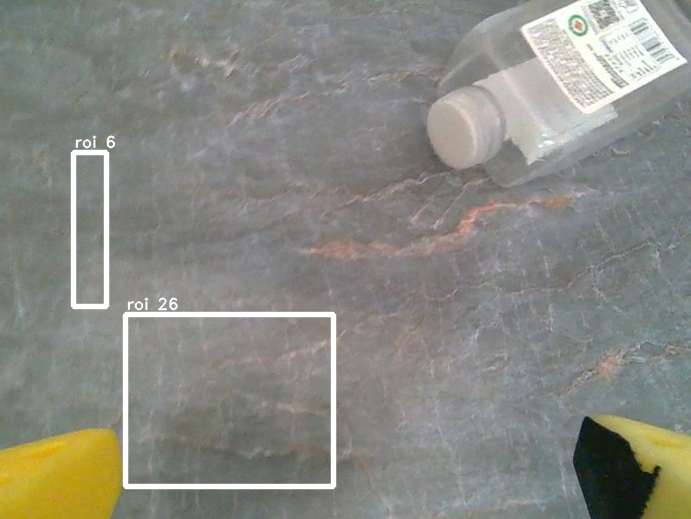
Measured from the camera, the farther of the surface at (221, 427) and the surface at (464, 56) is the surface at (464, 56).
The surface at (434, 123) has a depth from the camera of 10.0 inches.
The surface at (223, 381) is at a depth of 8.6 inches.
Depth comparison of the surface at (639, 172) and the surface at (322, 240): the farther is the surface at (639, 172).
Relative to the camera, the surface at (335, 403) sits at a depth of 8.8 inches.
